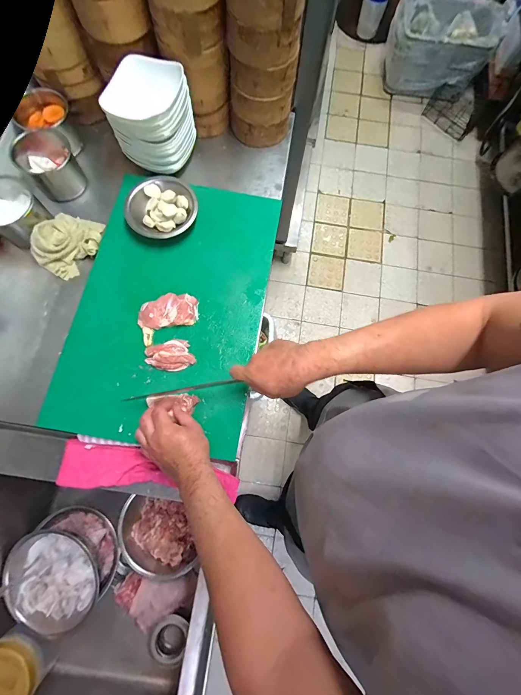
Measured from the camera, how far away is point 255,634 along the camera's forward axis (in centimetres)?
28.0

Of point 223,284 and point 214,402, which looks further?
point 223,284

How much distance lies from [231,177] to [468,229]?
1662mm

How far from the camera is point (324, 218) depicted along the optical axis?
1.689 meters

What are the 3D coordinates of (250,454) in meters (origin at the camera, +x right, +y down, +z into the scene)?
(-0.045, 0.498, 1.345)

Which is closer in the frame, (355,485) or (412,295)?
(355,485)

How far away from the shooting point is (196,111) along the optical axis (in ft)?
2.214

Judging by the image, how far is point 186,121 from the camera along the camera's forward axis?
2.144 ft

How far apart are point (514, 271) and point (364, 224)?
2.636 feet

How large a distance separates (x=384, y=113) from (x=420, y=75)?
0.247 meters

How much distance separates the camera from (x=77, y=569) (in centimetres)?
69.3

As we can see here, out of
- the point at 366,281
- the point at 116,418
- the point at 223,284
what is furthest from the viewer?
the point at 366,281

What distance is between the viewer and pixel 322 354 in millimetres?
416

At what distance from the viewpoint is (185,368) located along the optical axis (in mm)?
575

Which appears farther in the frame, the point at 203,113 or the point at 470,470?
the point at 203,113

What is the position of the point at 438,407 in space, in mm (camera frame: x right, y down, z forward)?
(154, 52, 251)

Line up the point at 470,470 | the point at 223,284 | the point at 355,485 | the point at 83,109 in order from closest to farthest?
the point at 470,470 → the point at 355,485 → the point at 223,284 → the point at 83,109

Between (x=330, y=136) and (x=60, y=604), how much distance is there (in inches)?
95.96

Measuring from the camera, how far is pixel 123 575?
80.8 cm

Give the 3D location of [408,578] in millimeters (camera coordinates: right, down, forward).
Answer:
(97, 151, 189)

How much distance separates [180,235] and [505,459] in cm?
64.0

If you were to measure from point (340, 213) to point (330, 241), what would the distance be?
20.3cm

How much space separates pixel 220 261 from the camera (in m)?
0.639
